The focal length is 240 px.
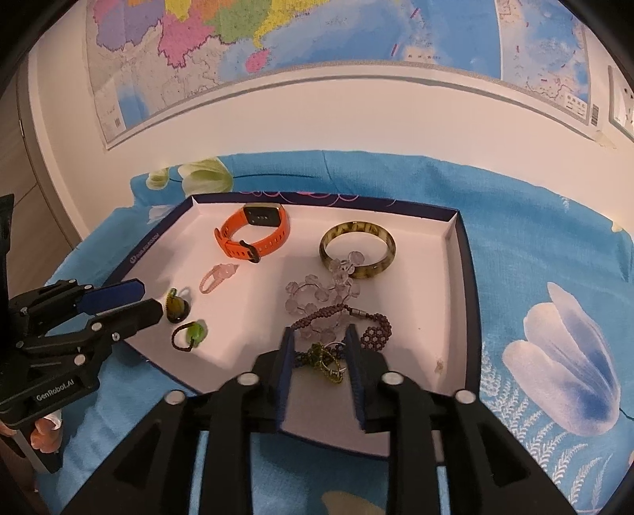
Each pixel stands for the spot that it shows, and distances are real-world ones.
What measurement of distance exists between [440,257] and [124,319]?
0.766 feet

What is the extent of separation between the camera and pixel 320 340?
14.3 cm

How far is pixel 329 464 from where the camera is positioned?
9.6 cm

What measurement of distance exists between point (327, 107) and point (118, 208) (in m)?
0.475

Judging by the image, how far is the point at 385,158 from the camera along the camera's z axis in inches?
9.67

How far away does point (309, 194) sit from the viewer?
21.9cm

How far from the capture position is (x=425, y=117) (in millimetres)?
204

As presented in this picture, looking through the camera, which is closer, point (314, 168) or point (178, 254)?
point (178, 254)

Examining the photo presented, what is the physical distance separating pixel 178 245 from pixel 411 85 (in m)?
0.309

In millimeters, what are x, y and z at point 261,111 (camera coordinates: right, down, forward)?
(-74, -210, 257)

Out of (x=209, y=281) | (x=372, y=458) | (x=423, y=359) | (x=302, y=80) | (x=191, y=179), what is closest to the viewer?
(x=372, y=458)

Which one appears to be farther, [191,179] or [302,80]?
[191,179]

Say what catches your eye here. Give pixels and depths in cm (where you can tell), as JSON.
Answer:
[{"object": "pink pendant", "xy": [222, 273], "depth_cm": 19.2}, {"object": "purple beaded bracelet", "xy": [377, 332]}, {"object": "orange watch", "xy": [253, 234], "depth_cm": 22.9}, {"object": "dark cord", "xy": [194, 330]}, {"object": "clear crystal bracelet", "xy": [317, 295]}, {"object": "mottled bangle", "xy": [358, 227]}]

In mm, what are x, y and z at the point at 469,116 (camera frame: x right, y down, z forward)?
(161, -168, 182)

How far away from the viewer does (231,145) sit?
1.001ft

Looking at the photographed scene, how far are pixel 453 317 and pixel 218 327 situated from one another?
0.164 metres

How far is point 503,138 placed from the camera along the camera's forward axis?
17.8cm

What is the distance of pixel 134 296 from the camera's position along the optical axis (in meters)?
0.149
